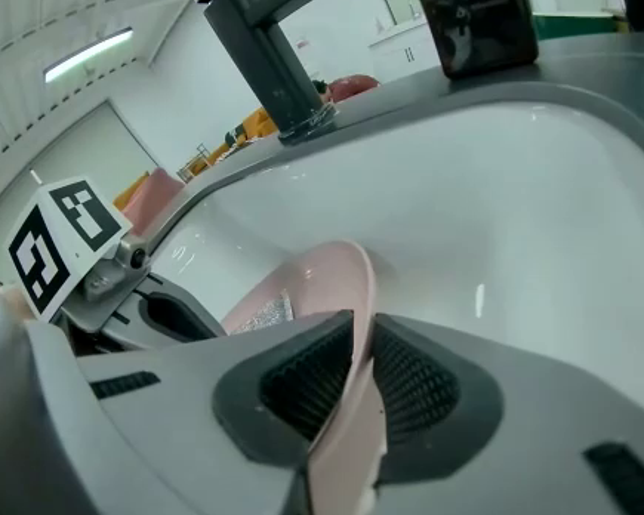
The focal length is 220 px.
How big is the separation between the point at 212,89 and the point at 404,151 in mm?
4135

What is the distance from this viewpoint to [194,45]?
2.269 meters

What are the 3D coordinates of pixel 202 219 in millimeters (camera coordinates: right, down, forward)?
(-180, -50, 322)

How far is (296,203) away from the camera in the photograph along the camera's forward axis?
22.5 centimetres

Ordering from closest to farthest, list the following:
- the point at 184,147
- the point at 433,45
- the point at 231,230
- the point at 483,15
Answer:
the point at 483,15 < the point at 231,230 < the point at 433,45 < the point at 184,147

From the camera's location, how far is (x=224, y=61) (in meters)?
2.395

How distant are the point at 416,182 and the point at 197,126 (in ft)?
15.684

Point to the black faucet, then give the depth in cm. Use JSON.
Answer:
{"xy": [271, 27], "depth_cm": 13.0}

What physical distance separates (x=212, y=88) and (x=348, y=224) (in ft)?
13.405

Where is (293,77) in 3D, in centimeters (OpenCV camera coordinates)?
(-3.2, -15.7, 16.1)

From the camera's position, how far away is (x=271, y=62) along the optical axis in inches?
5.80

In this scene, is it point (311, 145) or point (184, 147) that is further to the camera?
point (184, 147)

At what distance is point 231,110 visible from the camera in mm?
3063

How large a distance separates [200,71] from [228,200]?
403.2 cm

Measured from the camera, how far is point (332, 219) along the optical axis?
21.1 centimetres

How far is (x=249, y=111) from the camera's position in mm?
2991

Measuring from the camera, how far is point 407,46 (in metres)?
1.308

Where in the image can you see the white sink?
(584, 233)

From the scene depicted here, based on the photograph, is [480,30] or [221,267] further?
[221,267]
